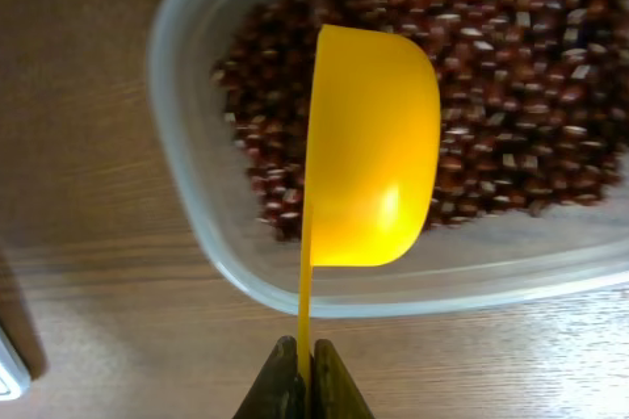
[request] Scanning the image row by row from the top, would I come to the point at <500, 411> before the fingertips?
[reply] nope
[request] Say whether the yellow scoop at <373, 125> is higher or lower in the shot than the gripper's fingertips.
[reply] higher
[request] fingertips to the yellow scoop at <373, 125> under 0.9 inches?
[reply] nope
